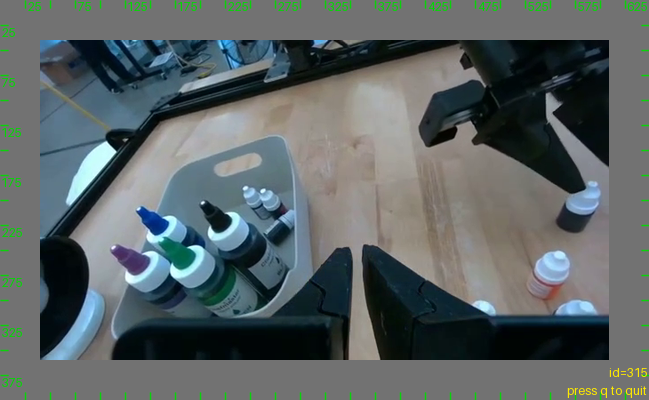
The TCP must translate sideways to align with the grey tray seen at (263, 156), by 8.2 cm to the left.
